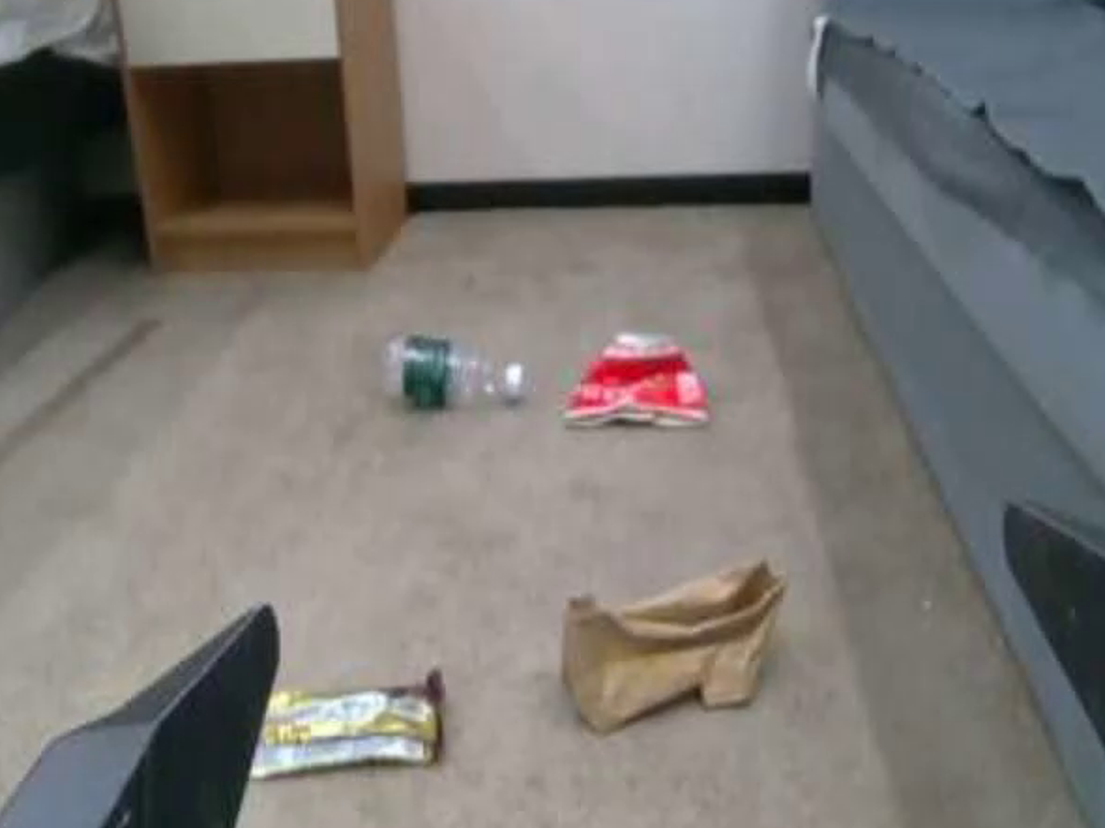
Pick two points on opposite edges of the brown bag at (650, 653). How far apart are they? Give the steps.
Actual span ≈ 16.4 cm
Opposite edges: (562, 671), (769, 629)
Span in pixels = √((769 − 562)² + (671 − 629)²) = 211 px
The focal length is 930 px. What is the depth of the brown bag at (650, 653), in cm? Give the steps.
Depth = focal length × actual span ÷ span in pixels = 930 × 16.4 ÷ 211 = 72.3 cm
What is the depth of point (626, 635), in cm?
68.8
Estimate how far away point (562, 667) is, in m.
0.743
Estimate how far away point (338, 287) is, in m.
1.530
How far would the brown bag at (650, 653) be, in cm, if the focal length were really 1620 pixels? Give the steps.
Depth = focal length × actual span ÷ span in pixels = 1620 × 16.4 ÷ 211 = 125.9 cm
